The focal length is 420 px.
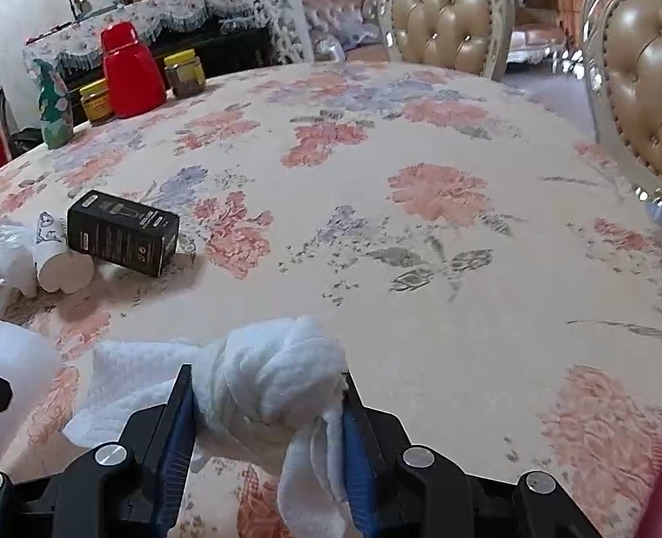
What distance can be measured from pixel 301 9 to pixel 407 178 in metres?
2.350

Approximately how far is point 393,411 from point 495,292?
0.104 metres

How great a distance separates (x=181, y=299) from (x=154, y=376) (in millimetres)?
164

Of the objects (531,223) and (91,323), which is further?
(531,223)

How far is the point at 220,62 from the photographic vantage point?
8.005 feet

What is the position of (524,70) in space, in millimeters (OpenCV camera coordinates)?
(2176, -2111, 3782)

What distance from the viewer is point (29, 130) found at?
2038mm

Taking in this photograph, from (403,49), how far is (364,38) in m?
1.917

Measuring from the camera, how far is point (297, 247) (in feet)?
1.027

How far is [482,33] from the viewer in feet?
3.346

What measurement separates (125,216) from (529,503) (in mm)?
309

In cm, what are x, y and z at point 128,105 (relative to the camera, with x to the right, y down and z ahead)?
(-47.1, -39.9, 85.1)

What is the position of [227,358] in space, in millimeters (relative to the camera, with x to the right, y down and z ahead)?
(-27, 24, 106)

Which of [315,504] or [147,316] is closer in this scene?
[315,504]

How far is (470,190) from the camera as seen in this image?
0.348 meters

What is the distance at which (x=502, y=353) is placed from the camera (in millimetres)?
207

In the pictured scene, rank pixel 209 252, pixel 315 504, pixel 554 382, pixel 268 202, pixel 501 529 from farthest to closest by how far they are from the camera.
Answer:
pixel 268 202, pixel 209 252, pixel 554 382, pixel 315 504, pixel 501 529

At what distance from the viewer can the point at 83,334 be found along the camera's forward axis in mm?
262

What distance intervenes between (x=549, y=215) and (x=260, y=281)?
235 millimetres

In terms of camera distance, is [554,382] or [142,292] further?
[142,292]

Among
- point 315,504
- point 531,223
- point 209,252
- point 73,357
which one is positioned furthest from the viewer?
point 209,252

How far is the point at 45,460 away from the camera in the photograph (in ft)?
0.575

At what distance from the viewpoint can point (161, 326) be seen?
0.856 ft
